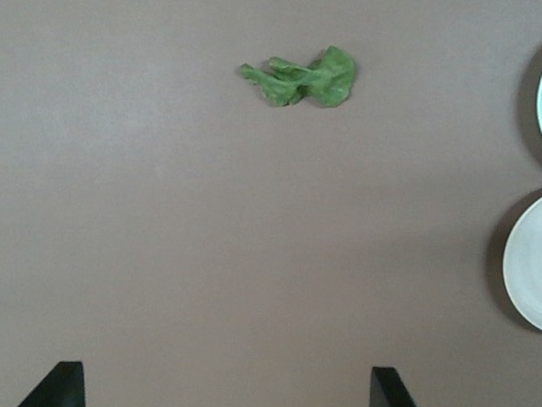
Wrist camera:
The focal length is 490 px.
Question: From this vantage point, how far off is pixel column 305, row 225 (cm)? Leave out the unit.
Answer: 62.2

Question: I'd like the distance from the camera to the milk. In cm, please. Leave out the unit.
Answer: Milk not visible

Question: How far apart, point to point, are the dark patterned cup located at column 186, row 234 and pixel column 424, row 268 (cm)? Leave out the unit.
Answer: No dark patterned cup in this image

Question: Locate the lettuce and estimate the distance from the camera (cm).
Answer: column 304, row 79, 56.5 cm

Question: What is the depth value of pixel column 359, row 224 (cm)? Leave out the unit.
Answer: 62.1

